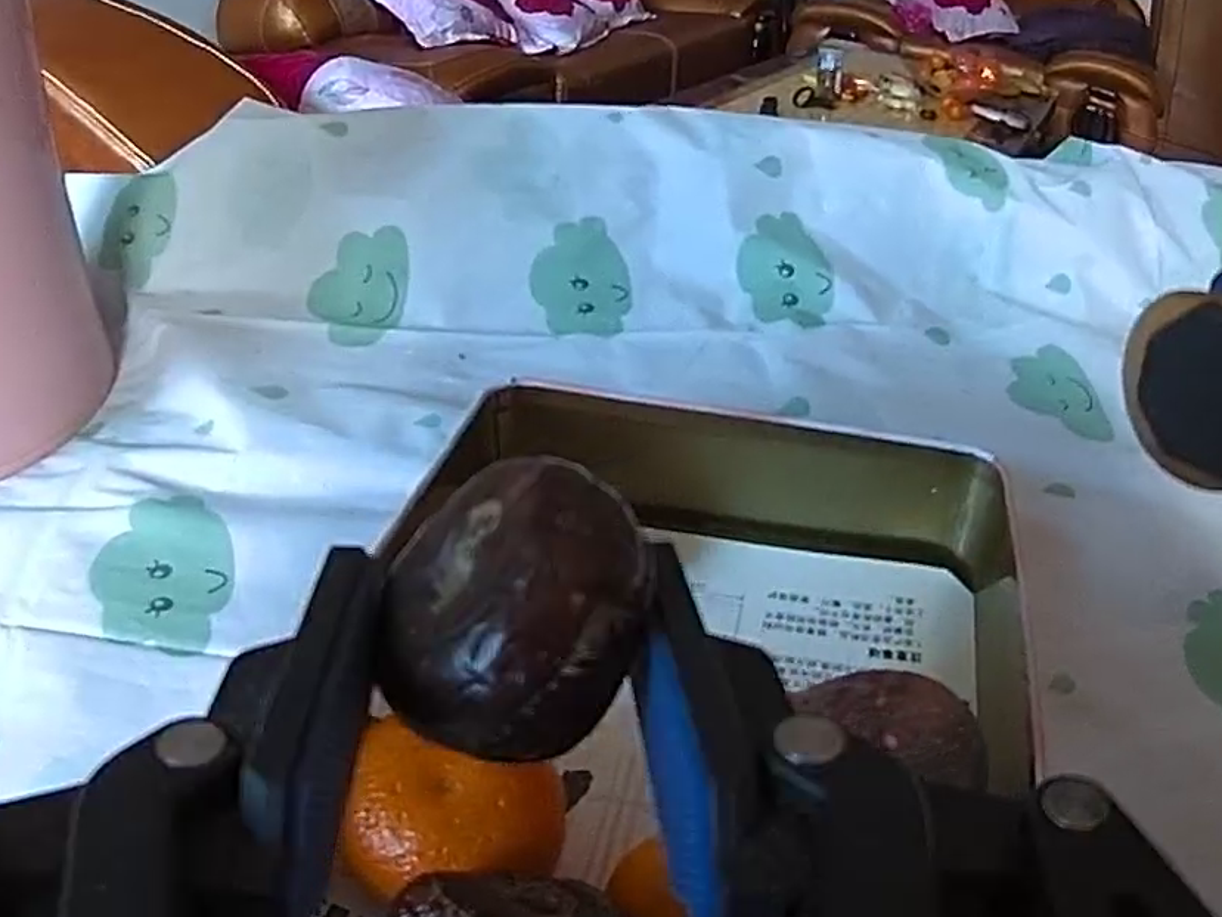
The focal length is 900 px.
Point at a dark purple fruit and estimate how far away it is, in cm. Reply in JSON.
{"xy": [512, 623], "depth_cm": 9.6}
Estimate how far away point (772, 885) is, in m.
0.07
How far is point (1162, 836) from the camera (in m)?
0.15
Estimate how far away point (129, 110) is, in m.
1.10
